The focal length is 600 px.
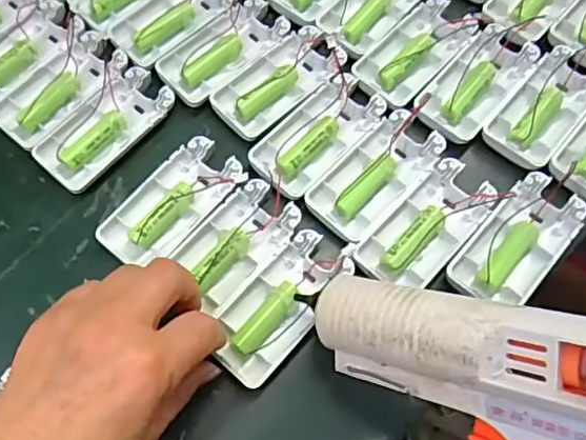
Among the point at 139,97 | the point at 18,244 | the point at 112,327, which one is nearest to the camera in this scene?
the point at 112,327

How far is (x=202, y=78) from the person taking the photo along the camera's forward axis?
0.406m

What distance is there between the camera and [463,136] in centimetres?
39.7

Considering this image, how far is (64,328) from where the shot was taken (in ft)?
0.880

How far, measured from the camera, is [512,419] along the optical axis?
0.837 ft

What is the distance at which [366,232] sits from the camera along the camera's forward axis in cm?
36.8

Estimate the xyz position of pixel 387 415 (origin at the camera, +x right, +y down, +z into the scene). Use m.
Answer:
(0.053, 0.110, 0.341)

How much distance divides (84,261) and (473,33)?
0.307m

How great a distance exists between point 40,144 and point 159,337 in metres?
0.182

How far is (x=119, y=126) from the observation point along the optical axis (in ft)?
1.269

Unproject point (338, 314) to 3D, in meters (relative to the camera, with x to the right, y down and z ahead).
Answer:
(0.022, 0.047, 0.300)

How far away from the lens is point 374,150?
0.397 meters

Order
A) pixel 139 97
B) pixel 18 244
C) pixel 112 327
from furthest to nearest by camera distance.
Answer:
pixel 139 97 > pixel 18 244 > pixel 112 327

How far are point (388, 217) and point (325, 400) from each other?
116 mm

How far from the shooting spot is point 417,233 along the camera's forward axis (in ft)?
1.202

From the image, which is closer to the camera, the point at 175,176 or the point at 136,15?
the point at 175,176

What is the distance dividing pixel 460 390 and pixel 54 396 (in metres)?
0.176

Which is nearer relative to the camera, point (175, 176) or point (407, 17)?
point (175, 176)

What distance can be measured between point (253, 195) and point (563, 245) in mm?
190

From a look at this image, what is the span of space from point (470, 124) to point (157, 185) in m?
0.210

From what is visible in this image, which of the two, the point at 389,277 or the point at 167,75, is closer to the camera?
the point at 389,277

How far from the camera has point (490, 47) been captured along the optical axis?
432 mm

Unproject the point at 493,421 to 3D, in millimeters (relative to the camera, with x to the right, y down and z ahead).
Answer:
(85, 86, 261)
